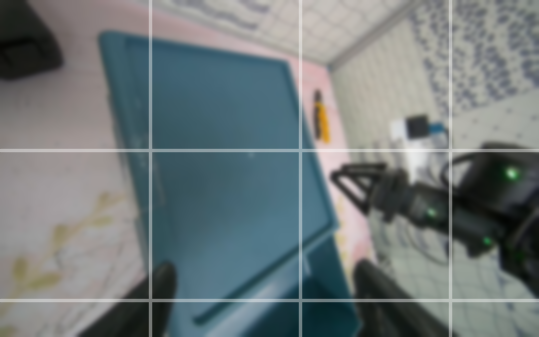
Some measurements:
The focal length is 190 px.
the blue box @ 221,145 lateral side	left
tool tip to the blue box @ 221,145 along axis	89 millimetres
